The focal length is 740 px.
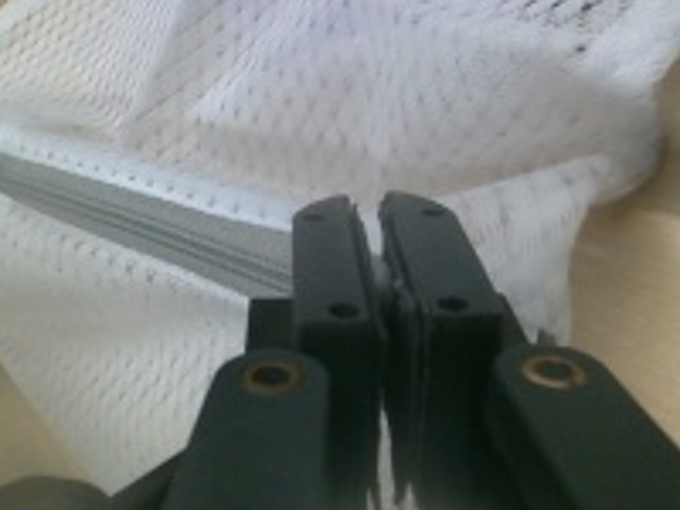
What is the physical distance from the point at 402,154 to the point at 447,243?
74mm

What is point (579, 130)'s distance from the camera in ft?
0.479

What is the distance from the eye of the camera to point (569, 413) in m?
0.065

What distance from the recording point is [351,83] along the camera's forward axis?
177 mm

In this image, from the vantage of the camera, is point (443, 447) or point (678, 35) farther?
point (678, 35)

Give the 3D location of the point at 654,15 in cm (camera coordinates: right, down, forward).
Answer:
(5.6, -4.3, 13.2)

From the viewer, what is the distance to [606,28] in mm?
142

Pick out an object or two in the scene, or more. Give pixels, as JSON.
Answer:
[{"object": "grey band", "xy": [93, 205]}]

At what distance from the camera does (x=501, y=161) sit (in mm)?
160

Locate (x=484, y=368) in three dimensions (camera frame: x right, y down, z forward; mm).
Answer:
(15, 12, 78)

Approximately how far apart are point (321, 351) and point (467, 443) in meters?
0.019

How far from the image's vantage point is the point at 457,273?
86 millimetres

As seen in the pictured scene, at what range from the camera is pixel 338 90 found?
0.179 meters

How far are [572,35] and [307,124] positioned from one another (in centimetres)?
6.7

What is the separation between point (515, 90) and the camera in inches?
5.94

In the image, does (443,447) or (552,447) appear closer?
(552,447)

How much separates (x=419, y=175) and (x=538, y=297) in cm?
5.0
